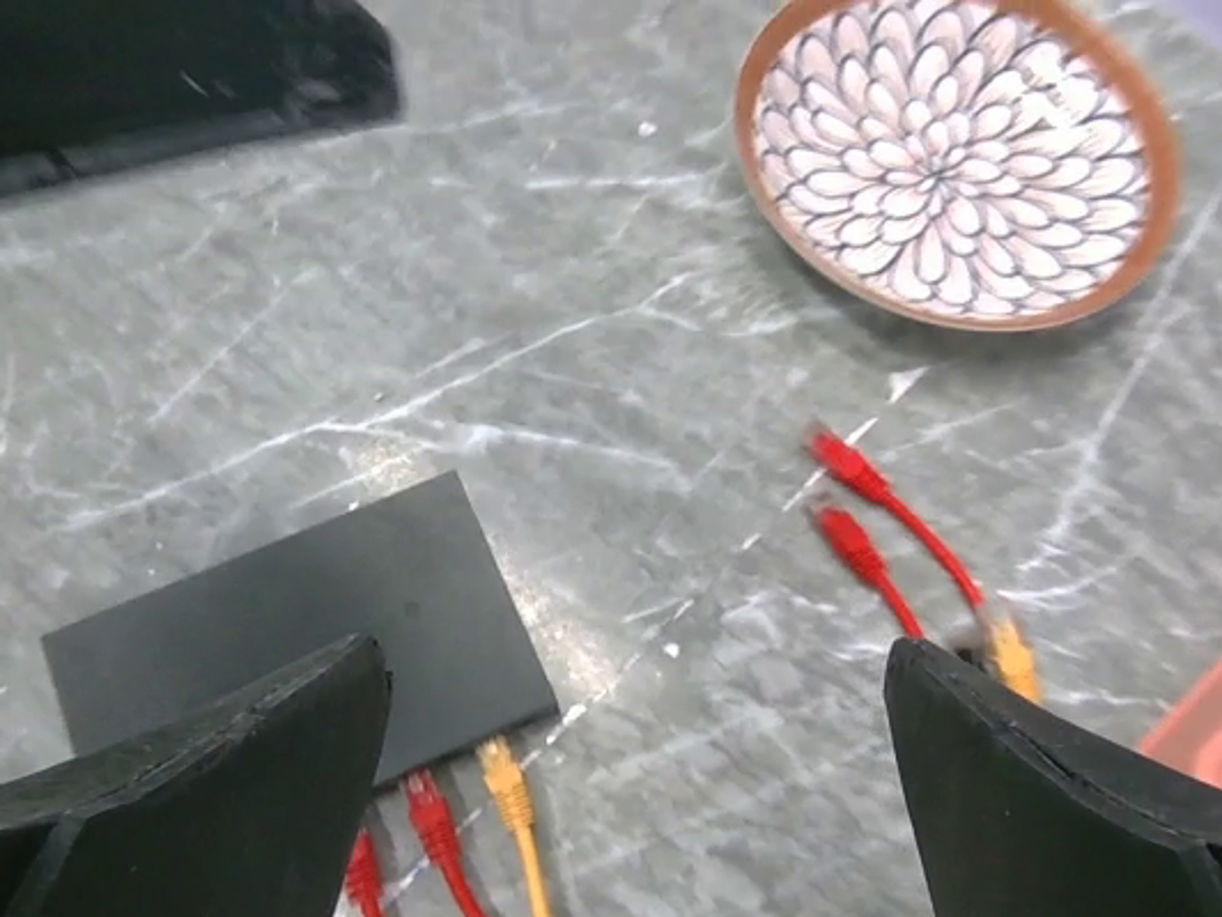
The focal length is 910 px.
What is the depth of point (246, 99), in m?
0.120
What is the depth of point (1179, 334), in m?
0.426
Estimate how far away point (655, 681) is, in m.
0.356
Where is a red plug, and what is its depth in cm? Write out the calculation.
Pixel: (430, 814)
Endpoints: (412, 772), (447, 860)
Span in the image = sqrt((447 - 412)**2 + (860 - 772)**2) = 95 px
Physical span ~ 3.3 cm
Depth = focal length * physical span / span in the image = 910 * 3.3 / 95 = 31.6 cm
